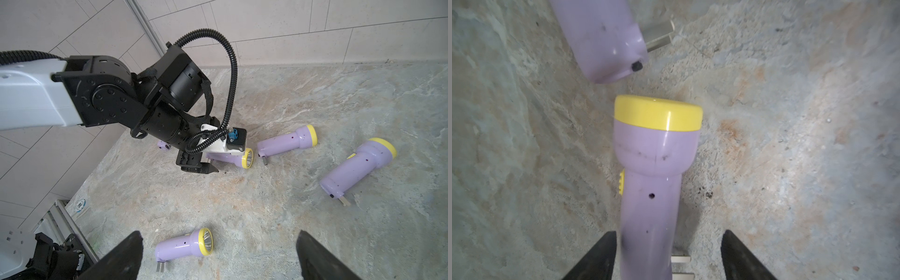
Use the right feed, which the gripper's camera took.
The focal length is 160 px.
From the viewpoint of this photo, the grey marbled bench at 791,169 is 9.9 cm away.
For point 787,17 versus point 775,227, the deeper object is point 775,227.
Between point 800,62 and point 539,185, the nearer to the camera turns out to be point 800,62.
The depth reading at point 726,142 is 10.2 cm.
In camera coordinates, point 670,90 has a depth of 10.0 cm.
